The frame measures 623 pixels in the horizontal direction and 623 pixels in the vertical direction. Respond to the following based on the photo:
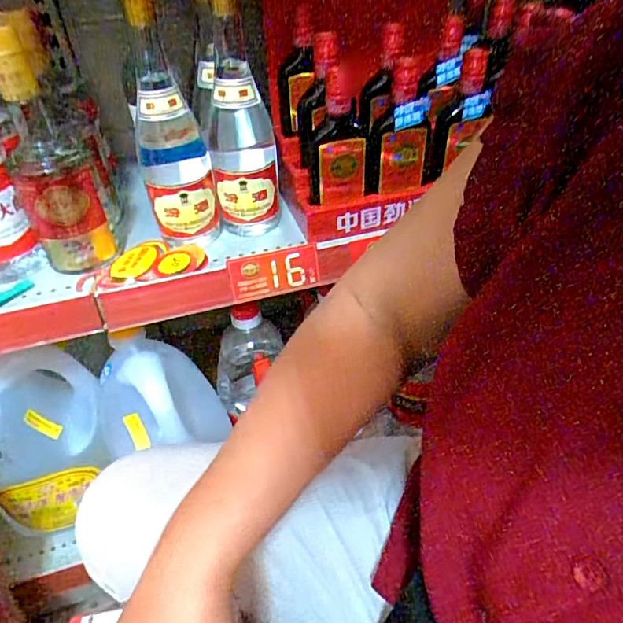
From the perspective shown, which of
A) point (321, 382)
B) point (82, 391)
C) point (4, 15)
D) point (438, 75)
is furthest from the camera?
point (82, 391)

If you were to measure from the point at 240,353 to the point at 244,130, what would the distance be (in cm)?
31.2

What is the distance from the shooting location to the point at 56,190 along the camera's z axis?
1.611ft

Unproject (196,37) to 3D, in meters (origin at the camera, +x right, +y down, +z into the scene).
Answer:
(-0.126, -0.300, 0.546)

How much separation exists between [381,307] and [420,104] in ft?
0.933

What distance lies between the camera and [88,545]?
440 millimetres

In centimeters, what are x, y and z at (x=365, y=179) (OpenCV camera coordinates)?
(6.0, -14.8, 55.9)

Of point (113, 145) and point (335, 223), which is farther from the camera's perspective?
point (113, 145)

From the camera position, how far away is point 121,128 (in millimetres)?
642

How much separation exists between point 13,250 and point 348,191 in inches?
14.47

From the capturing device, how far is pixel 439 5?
527mm

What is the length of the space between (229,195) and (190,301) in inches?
5.12

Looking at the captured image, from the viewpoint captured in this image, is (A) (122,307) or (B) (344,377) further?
(A) (122,307)

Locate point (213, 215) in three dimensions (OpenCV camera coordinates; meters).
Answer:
(-0.111, -0.109, 0.567)

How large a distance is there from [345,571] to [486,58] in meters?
0.520

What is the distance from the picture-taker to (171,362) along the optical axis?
63.6cm

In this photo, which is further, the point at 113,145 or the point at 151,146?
the point at 113,145

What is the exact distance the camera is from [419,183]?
58.0 centimetres

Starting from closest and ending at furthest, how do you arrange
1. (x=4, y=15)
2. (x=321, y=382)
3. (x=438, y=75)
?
(x=321, y=382), (x=4, y=15), (x=438, y=75)

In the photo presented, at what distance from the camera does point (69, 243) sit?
52.7 cm

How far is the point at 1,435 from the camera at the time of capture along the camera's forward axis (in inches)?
23.79

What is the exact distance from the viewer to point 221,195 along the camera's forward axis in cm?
56.4

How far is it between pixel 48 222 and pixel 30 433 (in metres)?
0.276
